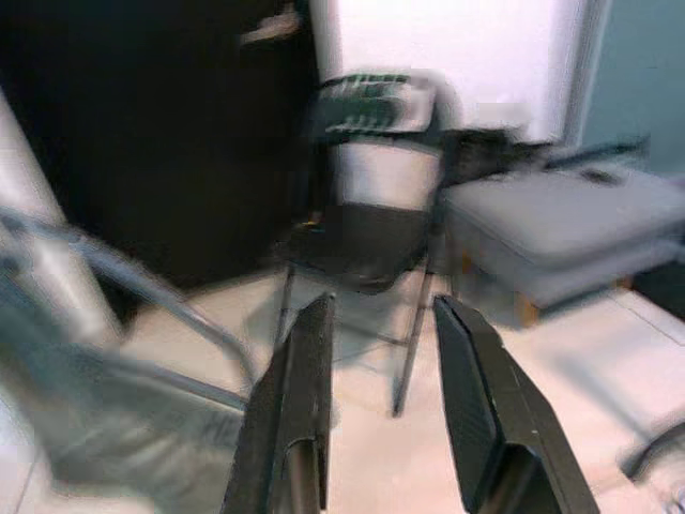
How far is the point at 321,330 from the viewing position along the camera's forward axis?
0.313 ft

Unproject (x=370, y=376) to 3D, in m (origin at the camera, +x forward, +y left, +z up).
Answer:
(1.014, -0.064, -0.298)

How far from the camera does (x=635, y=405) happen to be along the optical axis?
85.7 centimetres

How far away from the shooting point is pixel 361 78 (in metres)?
0.953

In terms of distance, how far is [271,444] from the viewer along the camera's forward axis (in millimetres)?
67

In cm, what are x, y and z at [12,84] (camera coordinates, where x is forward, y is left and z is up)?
(90.6, 69.5, 34.6)

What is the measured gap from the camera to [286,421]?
7.0 centimetres

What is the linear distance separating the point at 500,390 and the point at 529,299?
3.264ft

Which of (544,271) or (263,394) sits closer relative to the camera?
(263,394)

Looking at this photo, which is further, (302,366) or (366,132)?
(366,132)

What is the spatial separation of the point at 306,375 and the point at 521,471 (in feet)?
0.127

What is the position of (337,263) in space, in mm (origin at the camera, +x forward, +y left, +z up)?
(876, 12, -29)

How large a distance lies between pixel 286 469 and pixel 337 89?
98.6 centimetres

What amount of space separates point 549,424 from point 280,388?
0.046 metres

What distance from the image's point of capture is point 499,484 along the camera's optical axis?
7.1 cm

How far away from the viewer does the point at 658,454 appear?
76.7 cm

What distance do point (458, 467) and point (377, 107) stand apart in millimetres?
936

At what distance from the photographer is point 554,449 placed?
2.63 inches

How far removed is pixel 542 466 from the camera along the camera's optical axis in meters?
0.064

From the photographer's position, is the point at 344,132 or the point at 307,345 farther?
the point at 344,132

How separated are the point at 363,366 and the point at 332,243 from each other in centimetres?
32.1
